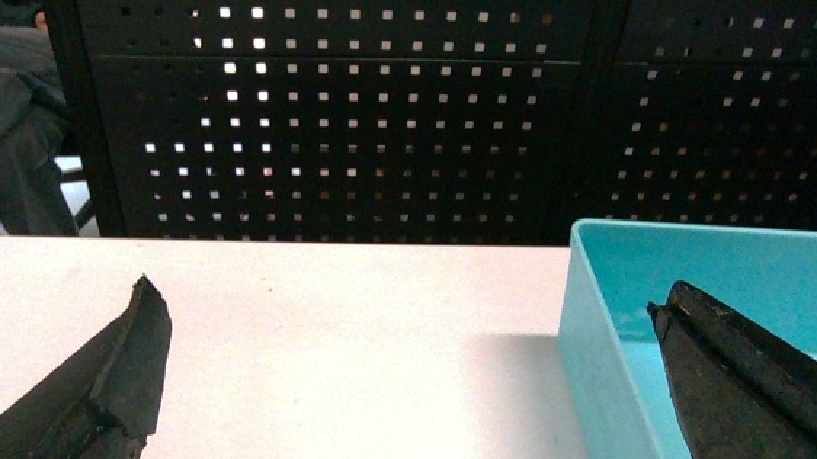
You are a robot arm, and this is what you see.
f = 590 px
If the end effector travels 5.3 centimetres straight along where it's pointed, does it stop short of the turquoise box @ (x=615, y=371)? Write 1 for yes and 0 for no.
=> 1
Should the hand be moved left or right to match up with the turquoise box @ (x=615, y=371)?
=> Right
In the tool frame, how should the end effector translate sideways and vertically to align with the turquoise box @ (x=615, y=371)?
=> Right: 11.7 centimetres, down: 16.1 centimetres
